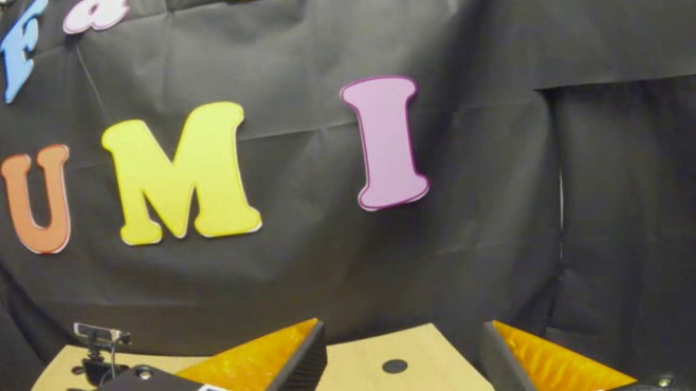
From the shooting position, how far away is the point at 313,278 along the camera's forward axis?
2.329 ft

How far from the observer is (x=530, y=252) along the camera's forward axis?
29.93 inches

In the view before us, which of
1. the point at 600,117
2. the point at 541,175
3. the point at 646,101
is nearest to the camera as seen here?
the point at 646,101

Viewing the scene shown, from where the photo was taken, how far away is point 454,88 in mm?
705

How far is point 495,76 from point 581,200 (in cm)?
40.7

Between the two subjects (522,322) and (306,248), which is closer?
(306,248)

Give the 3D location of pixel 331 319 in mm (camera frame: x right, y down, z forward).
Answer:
(-47, 323, 735)

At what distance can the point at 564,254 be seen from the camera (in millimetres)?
750

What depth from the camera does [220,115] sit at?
66.7cm

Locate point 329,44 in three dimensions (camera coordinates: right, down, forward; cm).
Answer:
(-5.4, -38.2, 69.8)

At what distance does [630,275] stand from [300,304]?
29.76 inches

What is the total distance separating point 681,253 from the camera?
42.0 cm

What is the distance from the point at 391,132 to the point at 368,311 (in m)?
0.461

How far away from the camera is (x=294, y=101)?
2.261 feet

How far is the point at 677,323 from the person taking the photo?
416 millimetres

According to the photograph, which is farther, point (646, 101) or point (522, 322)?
point (522, 322)

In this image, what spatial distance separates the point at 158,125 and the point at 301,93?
333mm

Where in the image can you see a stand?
(98, 347)
